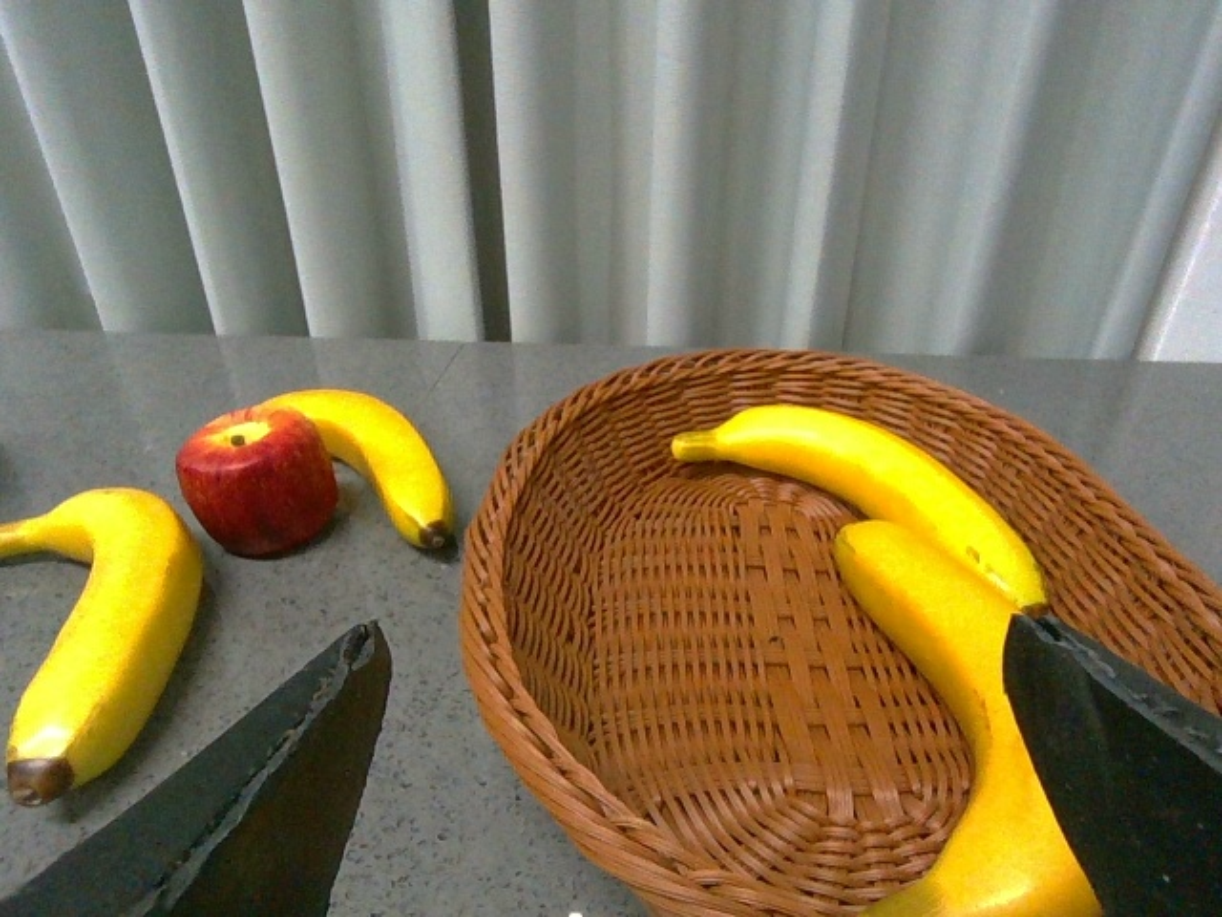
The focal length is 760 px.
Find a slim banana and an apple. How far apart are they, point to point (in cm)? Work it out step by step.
Slim banana: at (829, 449), depth ≈ 38.1 cm
Apple: at (256, 472), depth ≈ 34.8 cm
Difference in the image plane ≈ 27.3 cm
Depth difference = 38.1 − 34.8 = 3.3 cm
Total distance = √(difference in the image plane² + depth difference²) = √(27.3² + 3.3²) = 27.5 cm
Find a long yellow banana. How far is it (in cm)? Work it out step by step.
Position in the image: (371, 438)
Edges: (357, 471), (408, 419)
Size in the image = √((408 − 357)² + (471 − 419)²) = 73 px
True size ≈ 3.9 cm
Distance from the camera = focal length × true size ÷ size in the image = 760 × 3.9 ÷ 73 = 40.6 cm
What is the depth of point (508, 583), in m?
0.27
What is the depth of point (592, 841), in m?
0.17
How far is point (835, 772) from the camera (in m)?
0.25
